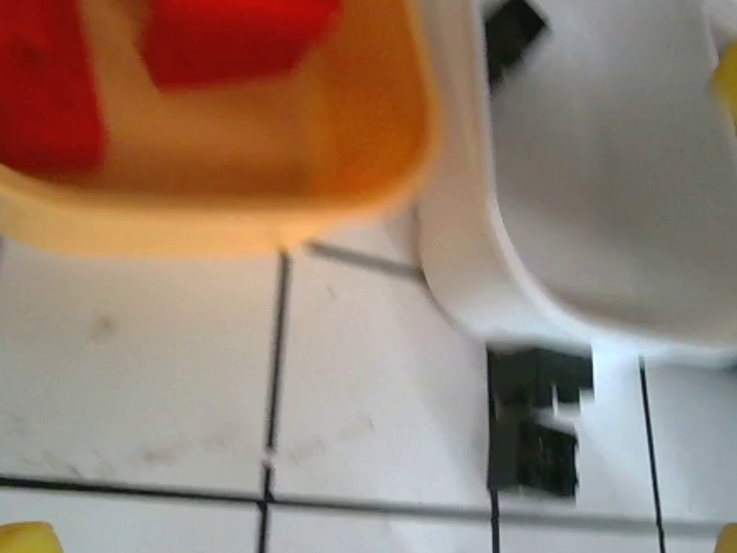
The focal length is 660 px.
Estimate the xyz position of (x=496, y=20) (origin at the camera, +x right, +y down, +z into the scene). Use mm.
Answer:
(62, -124, 327)

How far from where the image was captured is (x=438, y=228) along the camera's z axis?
27.2 cm

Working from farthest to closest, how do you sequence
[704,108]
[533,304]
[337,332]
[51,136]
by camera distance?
1. [704,108]
2. [337,332]
3. [533,304]
4. [51,136]

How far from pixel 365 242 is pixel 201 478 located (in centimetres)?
11.8

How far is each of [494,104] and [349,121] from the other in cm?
10.7

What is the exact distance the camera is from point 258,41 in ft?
0.82

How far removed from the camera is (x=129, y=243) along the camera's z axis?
0.684 feet

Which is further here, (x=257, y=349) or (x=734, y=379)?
(x=734, y=379)

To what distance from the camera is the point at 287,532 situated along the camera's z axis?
225 mm

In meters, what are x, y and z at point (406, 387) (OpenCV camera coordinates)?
(0.015, 0.045, 0.268)

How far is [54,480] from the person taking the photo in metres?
0.20

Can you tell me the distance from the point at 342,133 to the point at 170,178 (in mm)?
73

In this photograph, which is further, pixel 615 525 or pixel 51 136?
pixel 615 525

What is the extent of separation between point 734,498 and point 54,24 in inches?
14.89

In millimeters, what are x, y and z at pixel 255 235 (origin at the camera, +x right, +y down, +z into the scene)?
(-37, -13, 217)

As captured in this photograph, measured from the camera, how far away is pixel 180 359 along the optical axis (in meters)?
0.23

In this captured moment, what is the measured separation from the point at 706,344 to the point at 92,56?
26.8 cm

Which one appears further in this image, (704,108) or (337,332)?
(704,108)

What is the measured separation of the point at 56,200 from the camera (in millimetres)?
161

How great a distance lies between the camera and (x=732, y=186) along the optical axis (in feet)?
1.06

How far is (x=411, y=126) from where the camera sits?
239mm

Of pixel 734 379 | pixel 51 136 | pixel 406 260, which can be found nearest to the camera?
pixel 51 136

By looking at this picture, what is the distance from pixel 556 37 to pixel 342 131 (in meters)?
0.18
